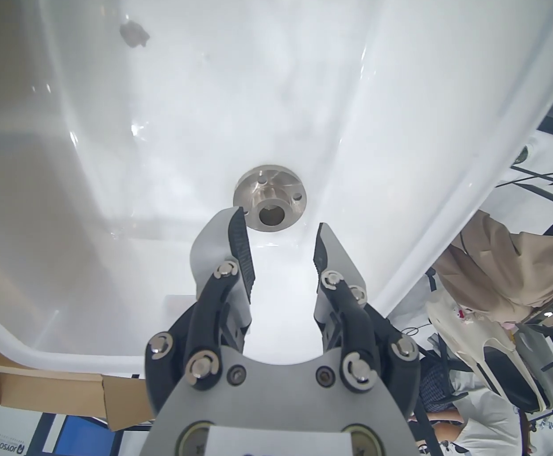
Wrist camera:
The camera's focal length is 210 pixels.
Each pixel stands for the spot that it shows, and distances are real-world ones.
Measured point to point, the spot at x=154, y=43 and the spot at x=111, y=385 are 32.9 centimetres apart.
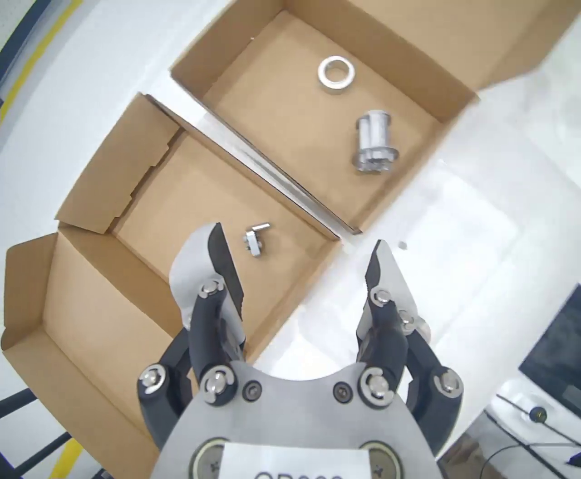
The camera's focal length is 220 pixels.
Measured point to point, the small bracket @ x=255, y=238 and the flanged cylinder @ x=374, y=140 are 19.3 centimetres apart.
